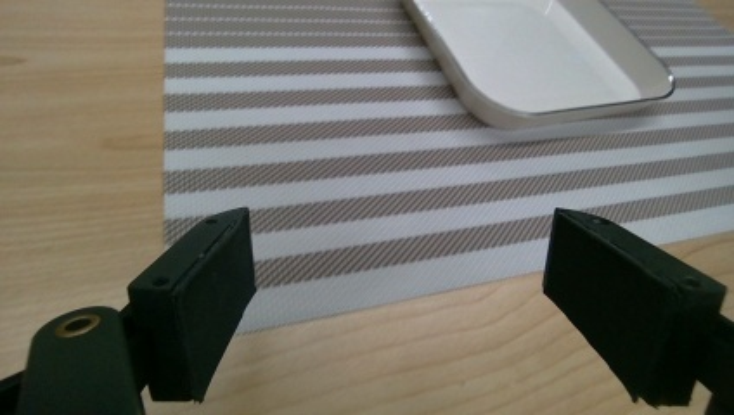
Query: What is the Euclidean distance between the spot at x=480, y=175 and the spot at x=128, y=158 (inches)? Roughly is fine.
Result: 6
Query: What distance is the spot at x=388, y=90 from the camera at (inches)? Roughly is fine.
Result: 8
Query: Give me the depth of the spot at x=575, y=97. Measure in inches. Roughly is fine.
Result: 9
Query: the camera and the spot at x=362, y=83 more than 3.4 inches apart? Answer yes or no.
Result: yes
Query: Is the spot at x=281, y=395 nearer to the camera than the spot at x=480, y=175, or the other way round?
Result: spot at x=281, y=395
